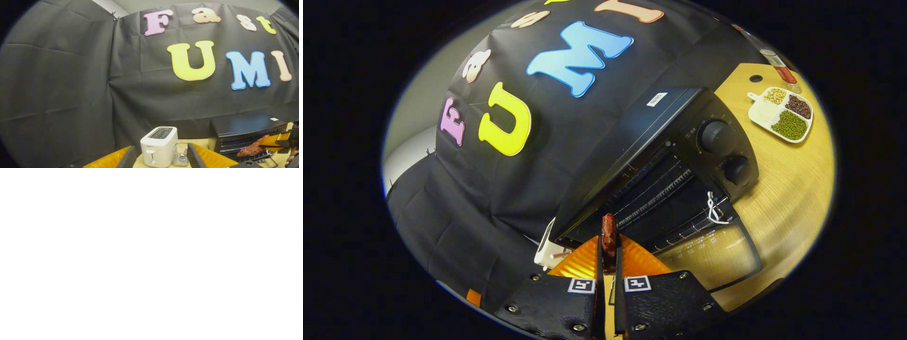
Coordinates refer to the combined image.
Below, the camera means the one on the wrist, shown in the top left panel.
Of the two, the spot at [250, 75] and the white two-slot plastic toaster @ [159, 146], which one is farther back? The spot at [250, 75].
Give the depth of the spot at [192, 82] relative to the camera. Around 29.2 in.
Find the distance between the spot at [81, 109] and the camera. Around 24.4 in.
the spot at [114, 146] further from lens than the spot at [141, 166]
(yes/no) Yes.
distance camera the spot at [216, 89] Around 26.7 in.
